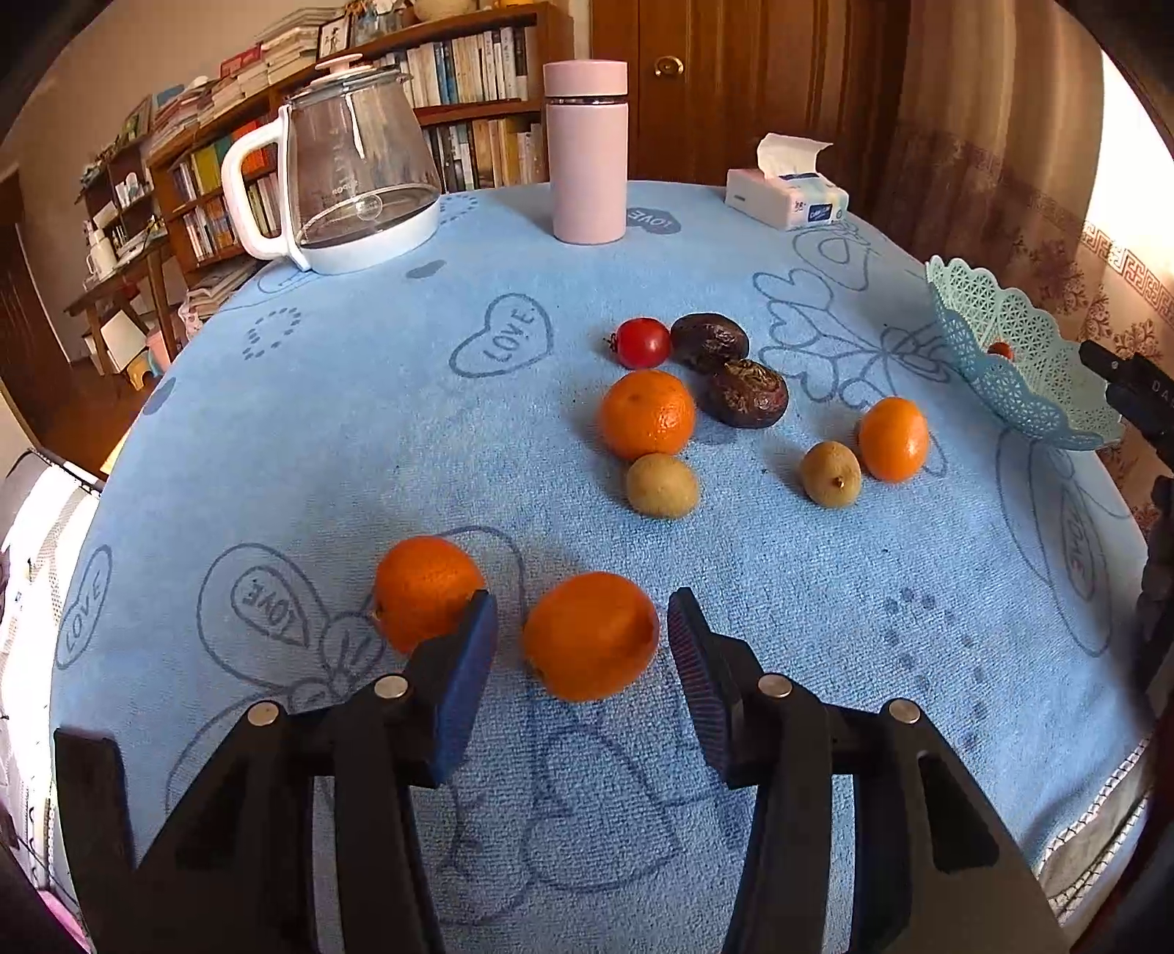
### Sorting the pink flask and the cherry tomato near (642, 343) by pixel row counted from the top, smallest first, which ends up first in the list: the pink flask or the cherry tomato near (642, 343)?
the pink flask

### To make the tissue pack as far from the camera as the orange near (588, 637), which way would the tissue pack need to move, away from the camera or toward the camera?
toward the camera

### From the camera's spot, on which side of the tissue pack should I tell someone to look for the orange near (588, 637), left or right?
left

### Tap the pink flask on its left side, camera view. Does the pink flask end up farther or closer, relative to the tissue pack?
closer

